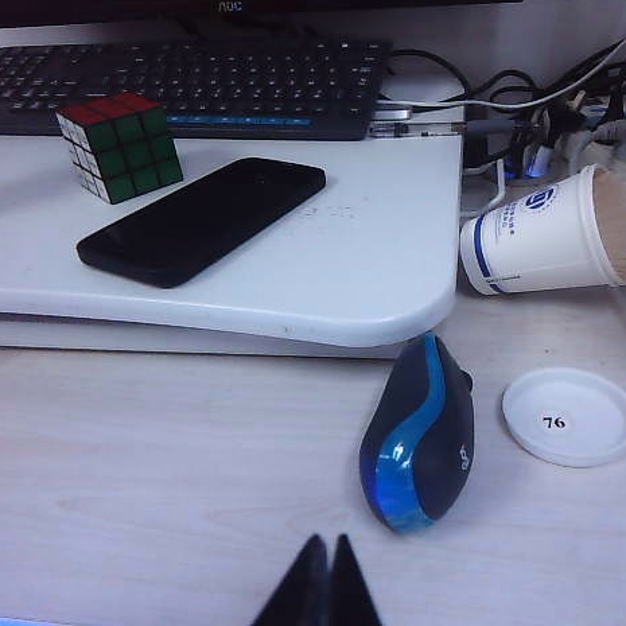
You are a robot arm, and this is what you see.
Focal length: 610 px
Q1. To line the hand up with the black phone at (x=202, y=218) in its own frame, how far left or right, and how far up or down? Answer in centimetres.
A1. Left: 11.7 cm, down: 7.9 cm

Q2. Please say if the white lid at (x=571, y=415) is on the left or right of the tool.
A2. Right

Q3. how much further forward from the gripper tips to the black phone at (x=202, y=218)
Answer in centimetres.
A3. About 29.8 cm

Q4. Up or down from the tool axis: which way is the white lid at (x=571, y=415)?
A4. Down

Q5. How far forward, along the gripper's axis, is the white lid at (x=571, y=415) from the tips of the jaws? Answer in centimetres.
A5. About 18.7 cm

